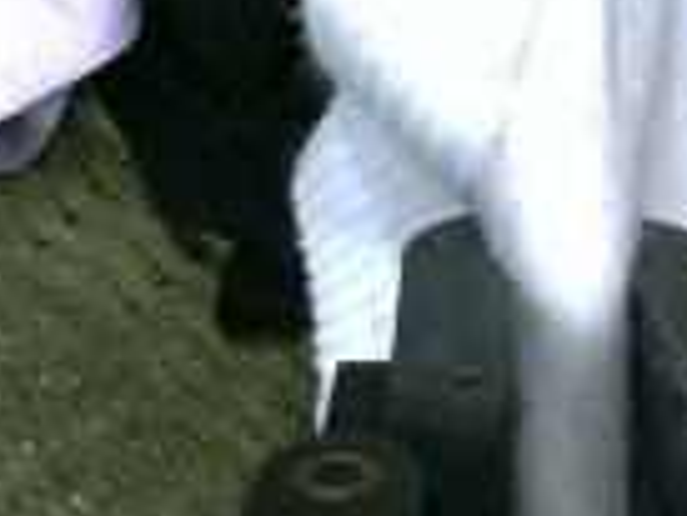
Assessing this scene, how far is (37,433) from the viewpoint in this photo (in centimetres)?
23.2

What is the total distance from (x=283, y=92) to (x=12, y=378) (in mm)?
89

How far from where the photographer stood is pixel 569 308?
3.56 inches

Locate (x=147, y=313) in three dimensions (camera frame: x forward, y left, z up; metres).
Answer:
(0.284, 0.049, -0.014)

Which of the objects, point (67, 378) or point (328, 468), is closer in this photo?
point (328, 468)

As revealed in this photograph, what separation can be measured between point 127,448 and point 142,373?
33 mm

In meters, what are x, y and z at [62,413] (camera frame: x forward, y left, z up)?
(0.246, 0.061, -0.034)

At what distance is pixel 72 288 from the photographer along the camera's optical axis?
0.287 m

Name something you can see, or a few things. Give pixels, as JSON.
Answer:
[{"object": "white sock", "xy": [579, 17]}]

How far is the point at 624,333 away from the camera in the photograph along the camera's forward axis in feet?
0.303

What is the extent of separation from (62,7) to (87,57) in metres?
0.012

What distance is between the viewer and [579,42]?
0.289ft

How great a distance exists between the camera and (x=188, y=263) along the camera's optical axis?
0.282m

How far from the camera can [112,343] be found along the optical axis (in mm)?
289

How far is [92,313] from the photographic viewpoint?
0.949ft
